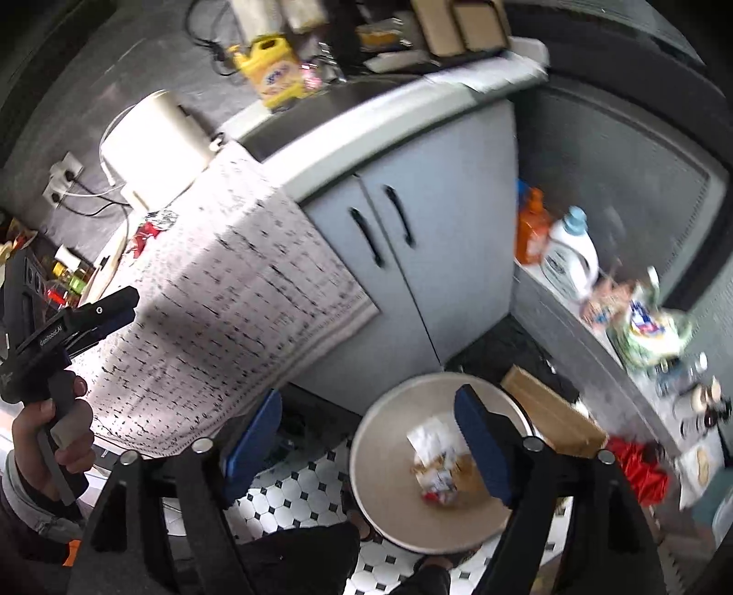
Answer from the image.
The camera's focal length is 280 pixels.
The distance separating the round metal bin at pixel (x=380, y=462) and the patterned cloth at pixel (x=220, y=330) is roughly 32 cm.
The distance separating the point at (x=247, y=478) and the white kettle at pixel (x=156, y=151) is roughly 65 cm.
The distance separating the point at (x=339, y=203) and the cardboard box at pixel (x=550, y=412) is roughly 66 cm.
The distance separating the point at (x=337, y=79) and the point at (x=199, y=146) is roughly 37 cm.
